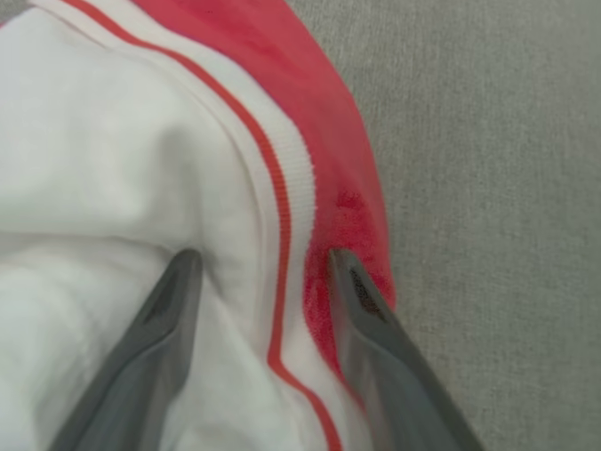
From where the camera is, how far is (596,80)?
0.742 ft

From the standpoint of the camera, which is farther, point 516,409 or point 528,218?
point 528,218

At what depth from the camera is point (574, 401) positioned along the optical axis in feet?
0.493

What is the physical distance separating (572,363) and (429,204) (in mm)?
72

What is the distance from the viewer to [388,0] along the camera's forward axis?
21.2cm

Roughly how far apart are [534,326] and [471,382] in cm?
3.5

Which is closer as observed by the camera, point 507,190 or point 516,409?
point 516,409

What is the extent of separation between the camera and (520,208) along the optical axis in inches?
7.05

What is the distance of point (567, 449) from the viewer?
14.2 cm

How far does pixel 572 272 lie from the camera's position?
0.174 metres

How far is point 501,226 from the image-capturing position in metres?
0.172

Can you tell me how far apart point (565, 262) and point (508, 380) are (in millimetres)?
57

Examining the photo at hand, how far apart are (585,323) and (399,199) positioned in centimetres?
8.0

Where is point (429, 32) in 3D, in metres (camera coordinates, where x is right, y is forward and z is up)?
(0.059, 0.210, 0.090)

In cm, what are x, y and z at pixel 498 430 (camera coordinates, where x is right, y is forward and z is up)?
(5.9, 13.6, -6.2)

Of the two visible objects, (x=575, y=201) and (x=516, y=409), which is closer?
(x=516, y=409)

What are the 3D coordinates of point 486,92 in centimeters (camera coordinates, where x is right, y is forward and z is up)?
(8.2, 20.3, 5.9)

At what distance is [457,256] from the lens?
159 mm

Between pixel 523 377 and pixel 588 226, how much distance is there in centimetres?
7.7

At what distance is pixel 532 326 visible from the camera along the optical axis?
15.7 centimetres

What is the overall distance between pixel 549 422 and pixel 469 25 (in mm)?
176
